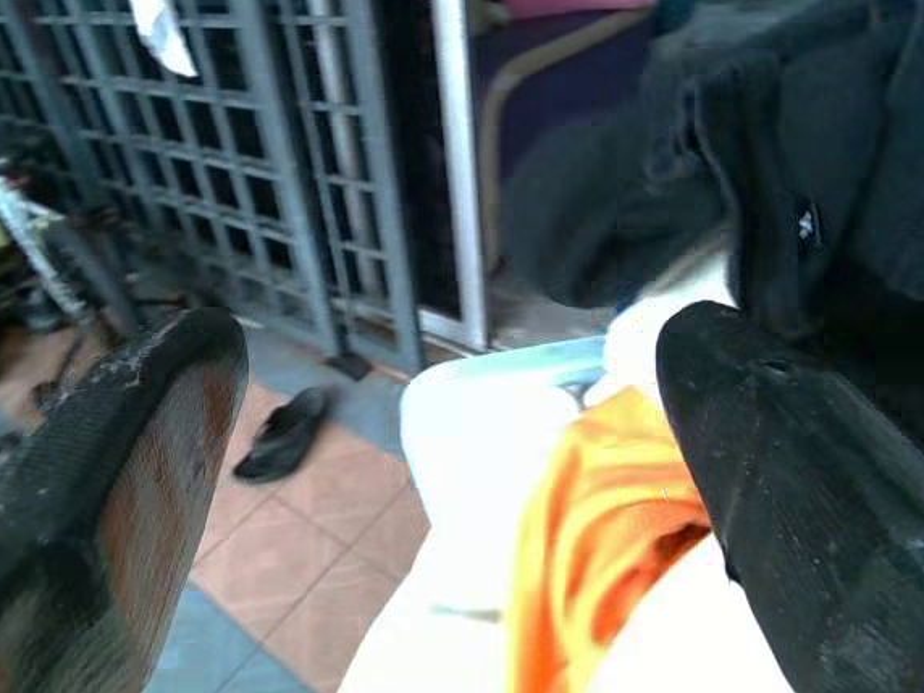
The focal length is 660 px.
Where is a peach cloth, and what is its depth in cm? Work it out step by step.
Position in the image: (616, 512)
Endpoints: (528, 506), (643, 595)
Apparent size = √((643 − 528)² + (595 − 506)²) = 145 px
Real size ≈ 4.9 cm
Depth = focal length × real size ÷ apparent size = 660 × 4.9 ÷ 145 = 22.3 cm
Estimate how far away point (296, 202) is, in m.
1.140
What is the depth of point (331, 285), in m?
1.254
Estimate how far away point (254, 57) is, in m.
1.031
